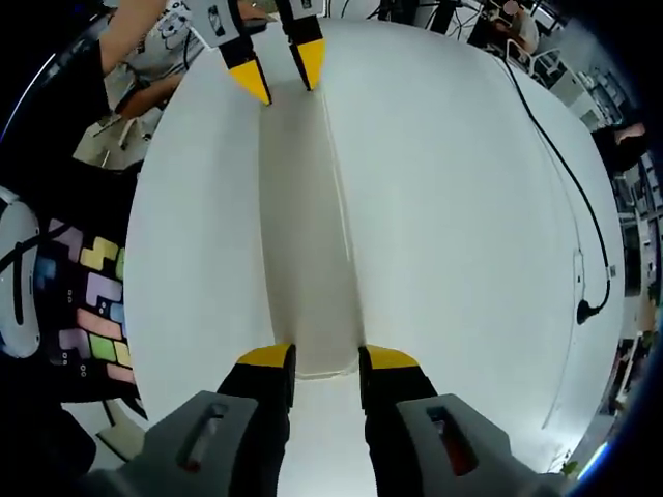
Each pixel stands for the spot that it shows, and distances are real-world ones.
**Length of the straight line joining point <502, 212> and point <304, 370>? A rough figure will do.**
22 centimeters

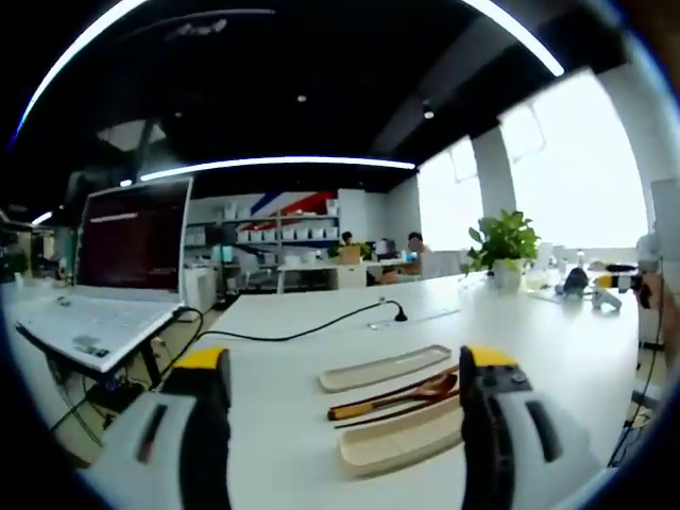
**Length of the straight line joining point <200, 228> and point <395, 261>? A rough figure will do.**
446 centimeters

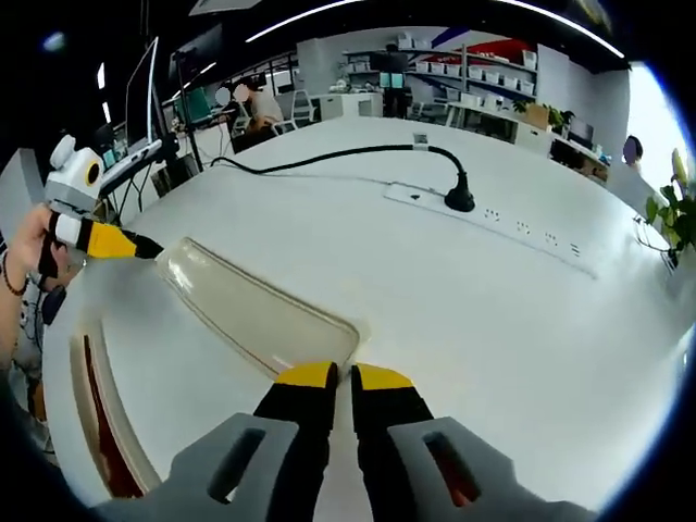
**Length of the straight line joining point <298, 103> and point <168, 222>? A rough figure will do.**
334 centimeters

